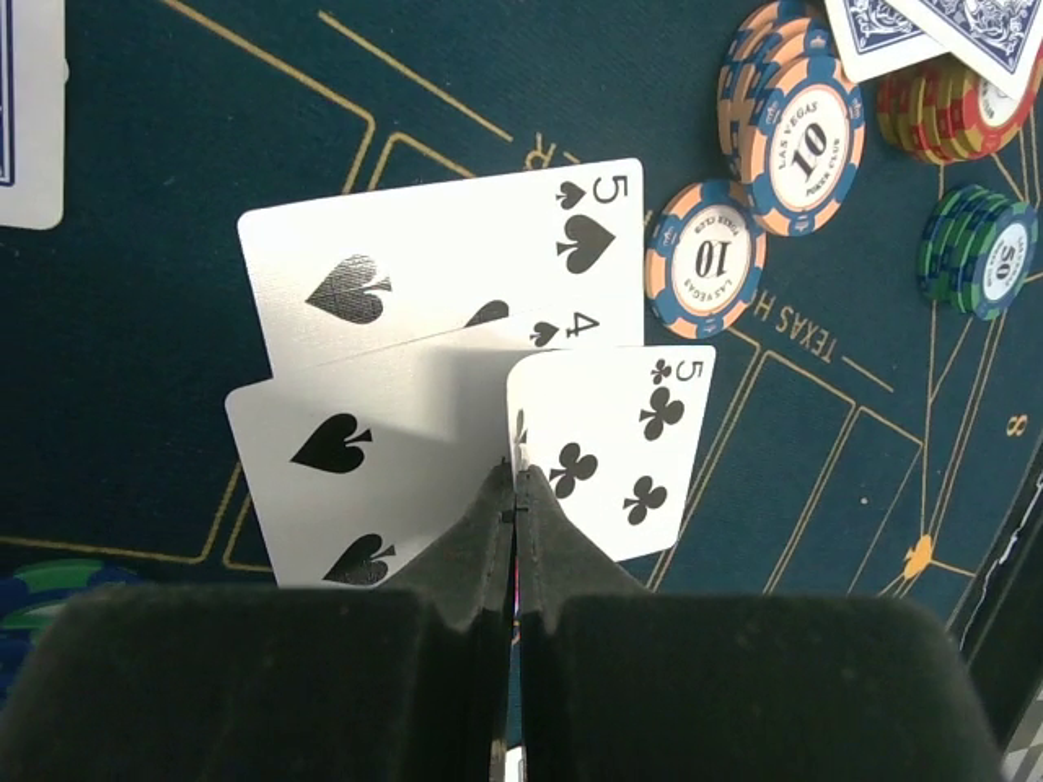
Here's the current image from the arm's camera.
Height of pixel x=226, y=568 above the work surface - 0.0 in
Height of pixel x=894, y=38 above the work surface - 0.7 in
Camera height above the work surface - 4.7 in
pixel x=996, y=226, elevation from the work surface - 0.6 in
